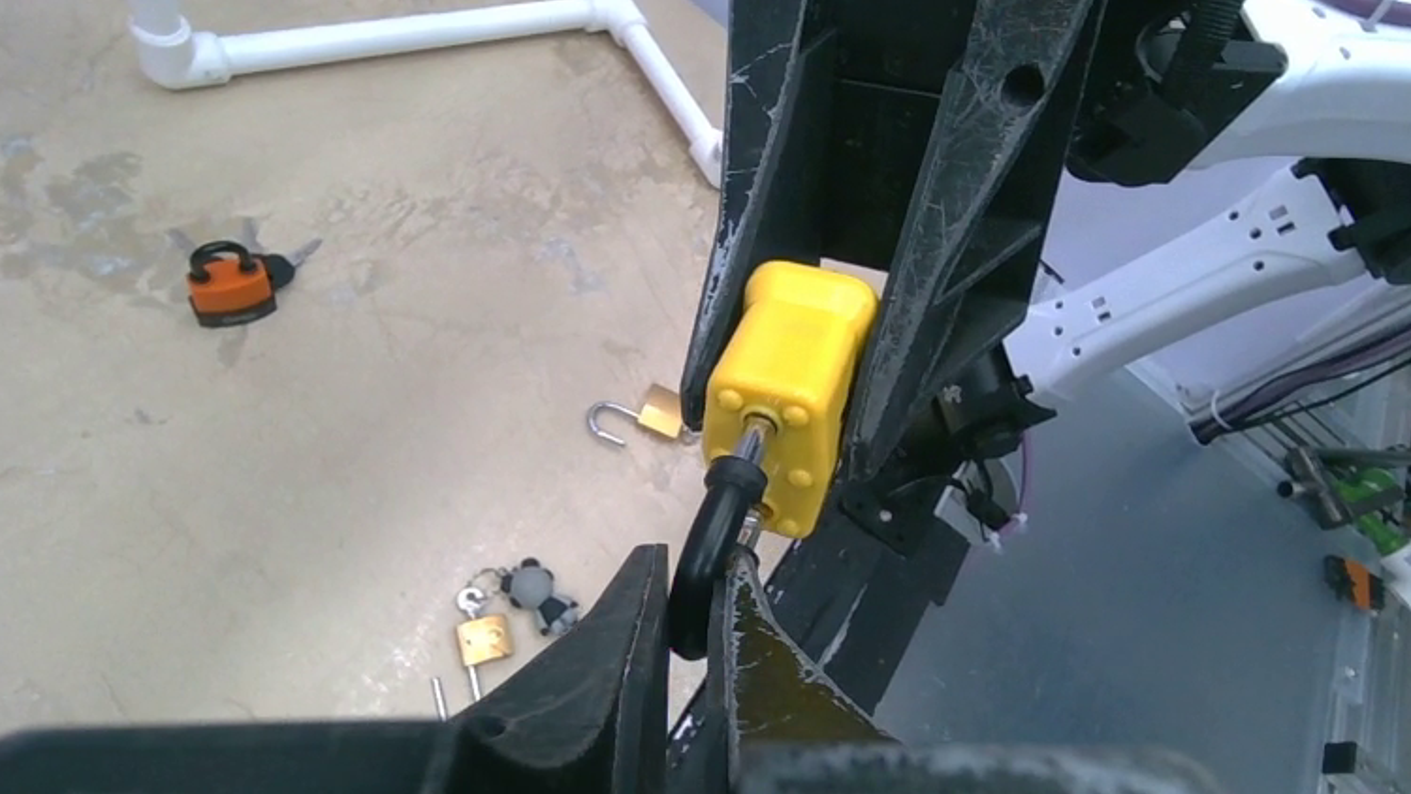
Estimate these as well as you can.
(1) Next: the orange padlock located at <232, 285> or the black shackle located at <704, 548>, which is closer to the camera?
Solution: the black shackle
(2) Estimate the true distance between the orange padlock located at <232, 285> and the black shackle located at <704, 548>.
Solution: 19 inches
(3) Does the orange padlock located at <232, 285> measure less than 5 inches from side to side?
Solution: yep
